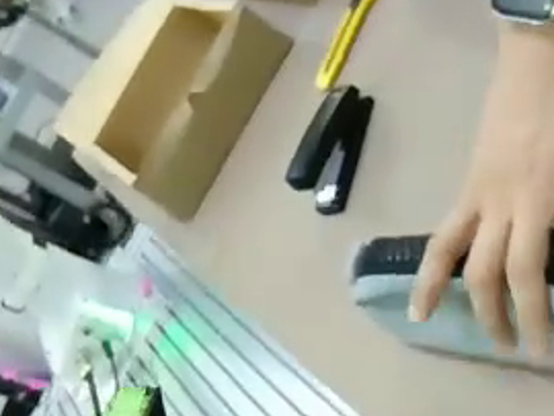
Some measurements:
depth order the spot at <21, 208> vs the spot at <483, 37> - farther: spot at <21, 208>
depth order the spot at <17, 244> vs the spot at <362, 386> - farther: spot at <17, 244>
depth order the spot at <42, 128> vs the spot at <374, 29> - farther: spot at <42, 128>
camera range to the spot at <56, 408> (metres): 1.22
